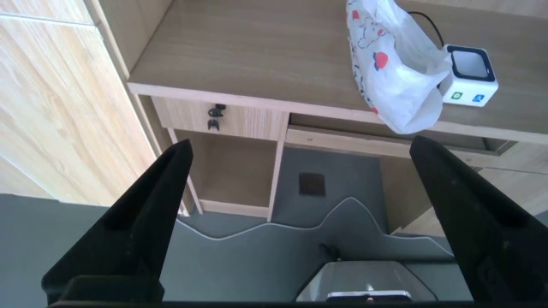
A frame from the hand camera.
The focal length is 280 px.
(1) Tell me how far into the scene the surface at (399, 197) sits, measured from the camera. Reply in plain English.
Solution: Seen from the camera, the surface at (399, 197) lies at a depth of 40.6 inches.
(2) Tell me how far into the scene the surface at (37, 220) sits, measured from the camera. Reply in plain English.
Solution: Seen from the camera, the surface at (37, 220) lies at a depth of 40.5 inches.
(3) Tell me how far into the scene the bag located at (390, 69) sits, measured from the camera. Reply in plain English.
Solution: Seen from the camera, the bag located at (390, 69) lies at a depth of 16.6 inches.
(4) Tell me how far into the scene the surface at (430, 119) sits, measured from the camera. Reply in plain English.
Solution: Seen from the camera, the surface at (430, 119) lies at a depth of 19.1 inches.
